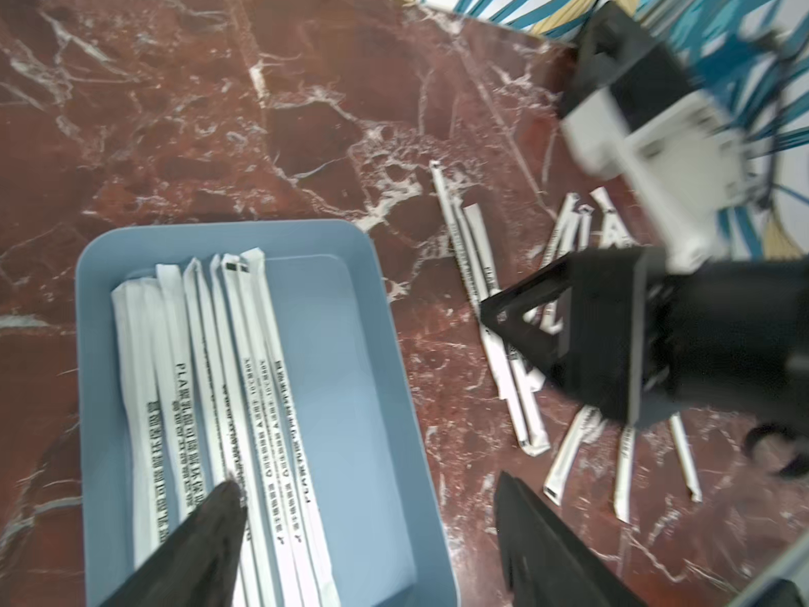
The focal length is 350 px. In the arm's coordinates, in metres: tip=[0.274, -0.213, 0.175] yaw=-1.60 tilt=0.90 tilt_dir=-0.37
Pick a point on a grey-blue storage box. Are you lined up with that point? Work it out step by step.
Grey-blue storage box: at (358, 424)
Going straight down, the gripper lands at: (280, 461)
Gap right in the picture: about 0.055 m
Gap up in the picture: about 0.022 m
Picture right, in the arm's axes = (cos(yaw), sin(yaw)) = (cos(-1.60), sin(-1.60)) = (-0.029, -1.000)
Picture up, in the arm's axes = (-sin(yaw), cos(yaw)) = (1.000, -0.029)
Move = gap right * picture right + gap up * picture up = 0.055 * (-0.029, -1.000) + 0.022 * (1.000, -0.029) = (0.020, -0.056) m
Target = tip + move = (0.274, -0.213) + (0.020, -0.056) = (0.294, -0.269) m
Distance to move = sqrt(0.020^2 + (-0.056)^2) = 0.059 m
Lined up (within 0.02 m)? 0.059 >= 0.02, so no
